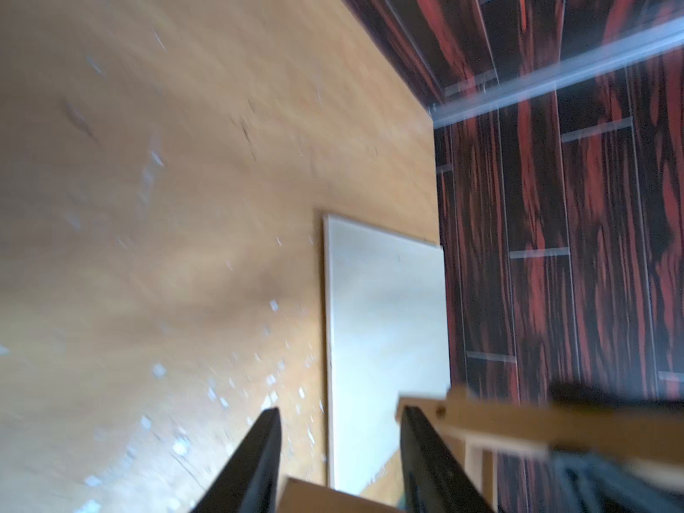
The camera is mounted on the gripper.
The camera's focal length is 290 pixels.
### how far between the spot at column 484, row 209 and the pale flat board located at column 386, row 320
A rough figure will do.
About 43 cm.

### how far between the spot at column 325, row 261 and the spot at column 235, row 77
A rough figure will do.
About 19 cm.

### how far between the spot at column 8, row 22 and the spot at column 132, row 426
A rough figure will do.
About 21 cm.

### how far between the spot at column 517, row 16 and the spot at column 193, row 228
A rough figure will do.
About 63 cm.

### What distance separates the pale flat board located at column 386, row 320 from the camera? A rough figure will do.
Approximately 46 cm.

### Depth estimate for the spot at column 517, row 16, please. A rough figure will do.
The depth is 51 cm.

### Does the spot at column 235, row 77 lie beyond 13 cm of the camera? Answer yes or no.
Yes

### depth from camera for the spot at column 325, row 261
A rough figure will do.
It's roughly 34 cm from the lens.

